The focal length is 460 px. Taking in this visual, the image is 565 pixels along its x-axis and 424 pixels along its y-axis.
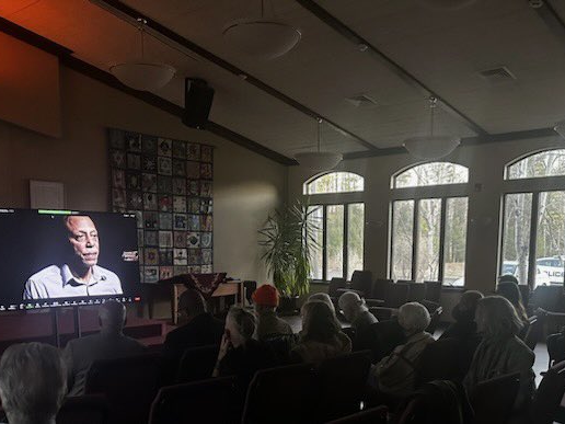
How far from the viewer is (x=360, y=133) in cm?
860

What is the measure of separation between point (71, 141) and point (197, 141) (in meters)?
2.36

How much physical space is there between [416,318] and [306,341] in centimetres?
77

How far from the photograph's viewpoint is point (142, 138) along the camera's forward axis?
8.30 m

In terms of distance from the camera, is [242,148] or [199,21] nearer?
[199,21]

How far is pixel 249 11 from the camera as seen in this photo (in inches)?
212

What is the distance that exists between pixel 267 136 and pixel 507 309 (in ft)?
23.8

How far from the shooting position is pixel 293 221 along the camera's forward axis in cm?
1029

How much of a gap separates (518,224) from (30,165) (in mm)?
7958

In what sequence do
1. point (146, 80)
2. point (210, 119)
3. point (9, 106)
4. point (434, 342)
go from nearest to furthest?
point (434, 342)
point (146, 80)
point (9, 106)
point (210, 119)

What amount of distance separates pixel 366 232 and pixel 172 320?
4.25m

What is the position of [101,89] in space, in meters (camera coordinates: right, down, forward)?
(-3.07, -2.09, 7.88)

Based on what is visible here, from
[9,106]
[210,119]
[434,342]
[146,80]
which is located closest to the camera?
[434,342]

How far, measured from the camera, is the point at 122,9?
588cm

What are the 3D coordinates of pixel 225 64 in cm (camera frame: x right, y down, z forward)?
(-85, -220, 683)

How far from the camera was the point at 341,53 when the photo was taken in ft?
19.4

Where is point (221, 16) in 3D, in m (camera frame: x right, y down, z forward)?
(-0.74, -2.39, 5.64)

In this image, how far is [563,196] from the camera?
23.8 ft

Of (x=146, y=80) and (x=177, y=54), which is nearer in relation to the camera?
(x=146, y=80)

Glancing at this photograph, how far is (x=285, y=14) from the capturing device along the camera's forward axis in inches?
210

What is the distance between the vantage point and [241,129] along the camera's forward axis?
9.34 m

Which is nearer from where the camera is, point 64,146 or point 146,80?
point 146,80

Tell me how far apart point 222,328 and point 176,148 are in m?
5.94
